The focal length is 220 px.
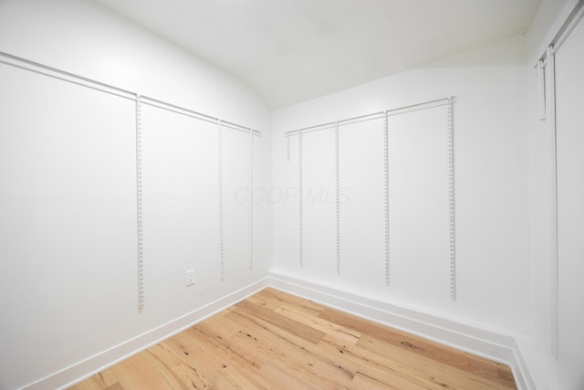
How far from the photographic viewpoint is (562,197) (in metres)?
1.06

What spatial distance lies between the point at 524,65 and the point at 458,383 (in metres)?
2.06

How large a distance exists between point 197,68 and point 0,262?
1813 millimetres

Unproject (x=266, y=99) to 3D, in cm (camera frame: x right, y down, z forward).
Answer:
(-30, -116, 261)

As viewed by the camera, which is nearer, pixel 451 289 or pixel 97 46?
pixel 97 46

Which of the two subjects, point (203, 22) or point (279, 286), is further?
point (279, 286)

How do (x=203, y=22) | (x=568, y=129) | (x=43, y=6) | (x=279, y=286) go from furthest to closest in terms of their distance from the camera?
1. (x=279, y=286)
2. (x=203, y=22)
3. (x=43, y=6)
4. (x=568, y=129)

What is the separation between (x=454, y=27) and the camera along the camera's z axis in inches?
57.9

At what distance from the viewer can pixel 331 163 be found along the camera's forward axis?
229 centimetres

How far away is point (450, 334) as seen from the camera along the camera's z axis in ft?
5.24

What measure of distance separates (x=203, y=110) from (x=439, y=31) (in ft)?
6.37

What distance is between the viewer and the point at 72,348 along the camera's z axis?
4.23 ft

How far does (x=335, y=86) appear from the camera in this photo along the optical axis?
219 centimetres

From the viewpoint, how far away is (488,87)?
1.55 metres

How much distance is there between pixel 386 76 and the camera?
196 centimetres

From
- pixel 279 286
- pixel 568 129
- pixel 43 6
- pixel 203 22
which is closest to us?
pixel 568 129

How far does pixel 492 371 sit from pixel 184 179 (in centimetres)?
255

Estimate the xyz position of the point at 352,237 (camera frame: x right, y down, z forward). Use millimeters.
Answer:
(609, 421, 2170)

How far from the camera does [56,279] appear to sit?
1.25 metres

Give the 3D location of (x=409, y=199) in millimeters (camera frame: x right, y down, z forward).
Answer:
(1007, 39, 1856)

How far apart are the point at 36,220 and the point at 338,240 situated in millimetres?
2201

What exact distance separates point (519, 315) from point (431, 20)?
2.09 metres
